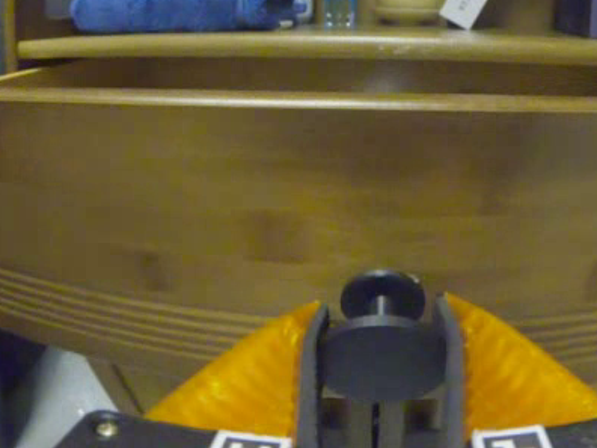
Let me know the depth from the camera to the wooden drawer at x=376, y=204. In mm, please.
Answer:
I'd estimate 155 mm.
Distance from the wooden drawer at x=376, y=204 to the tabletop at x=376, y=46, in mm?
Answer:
The distance is about 145 mm.
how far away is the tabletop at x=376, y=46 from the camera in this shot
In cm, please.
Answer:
25.3 cm from the camera.
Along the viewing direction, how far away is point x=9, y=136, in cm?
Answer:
Somewhere near 17.0 cm.
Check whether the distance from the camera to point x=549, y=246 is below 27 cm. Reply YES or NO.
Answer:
YES
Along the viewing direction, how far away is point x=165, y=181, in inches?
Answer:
That's 6.5 in.
